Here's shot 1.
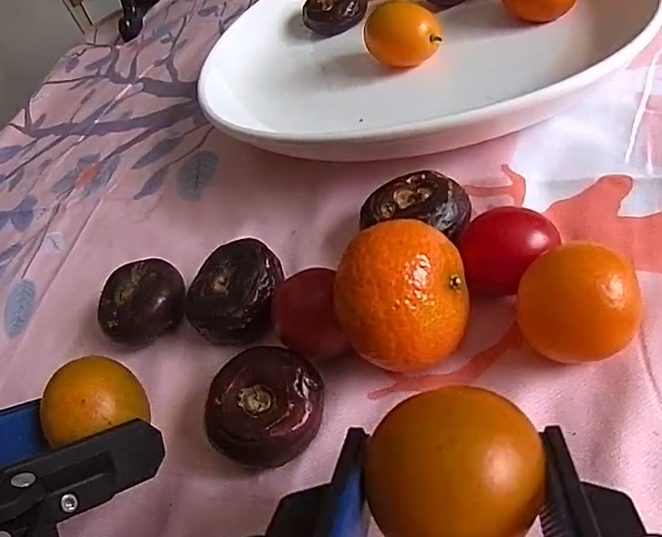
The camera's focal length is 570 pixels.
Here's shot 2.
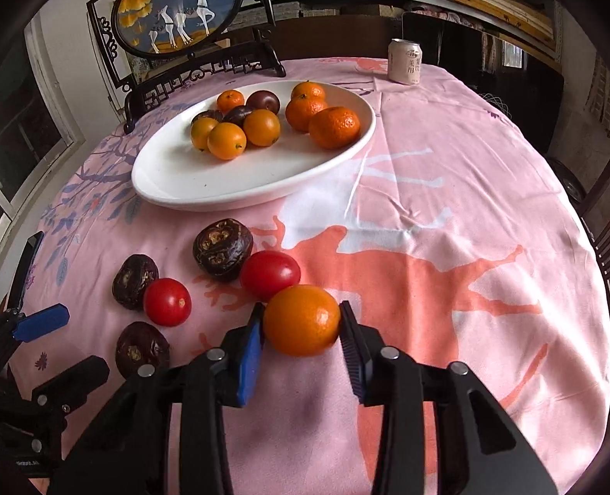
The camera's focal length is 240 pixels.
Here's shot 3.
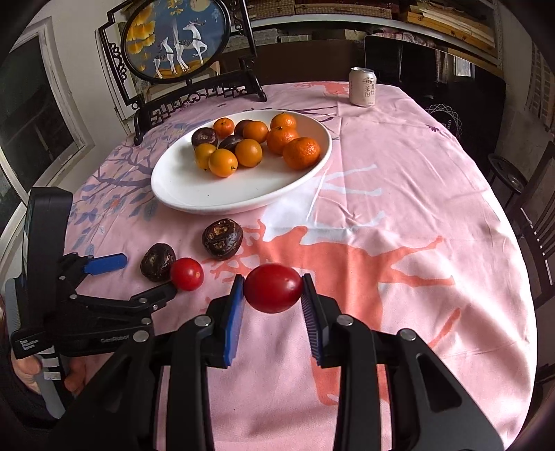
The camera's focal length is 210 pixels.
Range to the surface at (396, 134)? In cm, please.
around 29.9 cm

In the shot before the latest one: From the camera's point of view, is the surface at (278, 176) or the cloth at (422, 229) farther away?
the surface at (278, 176)

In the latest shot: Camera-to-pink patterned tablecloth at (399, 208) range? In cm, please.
around 20.4 cm

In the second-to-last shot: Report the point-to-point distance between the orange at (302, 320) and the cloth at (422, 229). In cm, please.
around 10.6 cm

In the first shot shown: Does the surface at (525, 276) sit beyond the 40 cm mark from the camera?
no

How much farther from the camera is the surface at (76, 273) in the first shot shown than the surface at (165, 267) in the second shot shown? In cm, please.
14.0 cm

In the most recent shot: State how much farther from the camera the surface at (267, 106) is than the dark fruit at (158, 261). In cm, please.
around 26.9 cm

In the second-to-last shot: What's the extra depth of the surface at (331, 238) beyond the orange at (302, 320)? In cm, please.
around 5.8 cm

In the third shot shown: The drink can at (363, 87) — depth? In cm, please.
around 36.7 cm

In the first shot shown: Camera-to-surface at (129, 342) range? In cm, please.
around 22.8 cm

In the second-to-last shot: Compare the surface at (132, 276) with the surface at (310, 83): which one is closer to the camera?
the surface at (132, 276)

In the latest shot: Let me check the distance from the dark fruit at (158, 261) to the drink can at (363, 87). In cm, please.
around 49.4 cm

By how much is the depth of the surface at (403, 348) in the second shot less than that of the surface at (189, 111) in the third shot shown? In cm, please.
43.7 cm

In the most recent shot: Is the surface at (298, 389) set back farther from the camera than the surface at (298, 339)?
no

